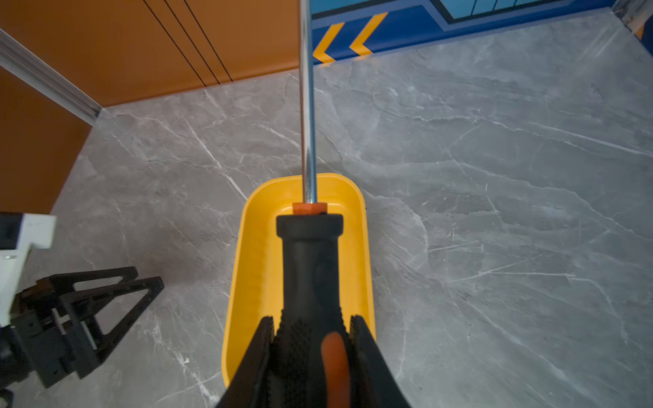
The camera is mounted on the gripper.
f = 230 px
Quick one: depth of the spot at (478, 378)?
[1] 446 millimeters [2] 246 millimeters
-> [2] 246 millimeters
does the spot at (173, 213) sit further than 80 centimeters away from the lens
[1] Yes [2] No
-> [2] No
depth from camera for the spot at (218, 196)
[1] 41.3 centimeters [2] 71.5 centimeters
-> [1] 41.3 centimeters
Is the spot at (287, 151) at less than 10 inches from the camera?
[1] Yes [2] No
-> [2] No
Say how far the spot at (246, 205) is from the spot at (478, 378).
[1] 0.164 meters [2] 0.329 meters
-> [2] 0.329 meters
